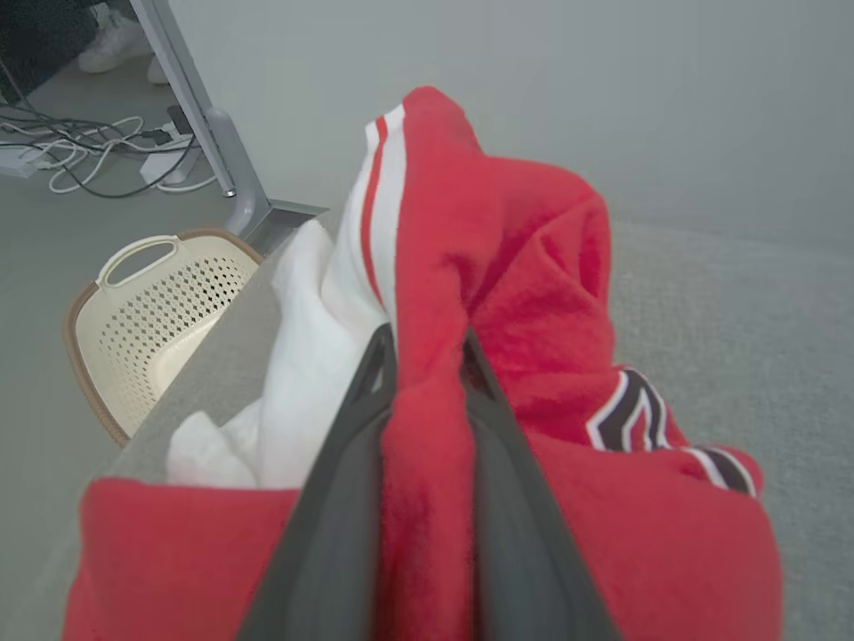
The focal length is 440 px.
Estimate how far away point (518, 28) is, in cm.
42.8
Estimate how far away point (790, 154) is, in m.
0.431
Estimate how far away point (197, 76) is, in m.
0.608
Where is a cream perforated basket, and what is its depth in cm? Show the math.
Position in the image: (152, 311)
Endpoints: (84, 394), (206, 230)
Apparent size = sqrt((206 - 84)^2 + (394 - 230)^2) = 204 px
Real size: about 26.1 cm
Depth = focal length * real size / apparent size = 440 * 26.1 / 204 = 56.3 cm
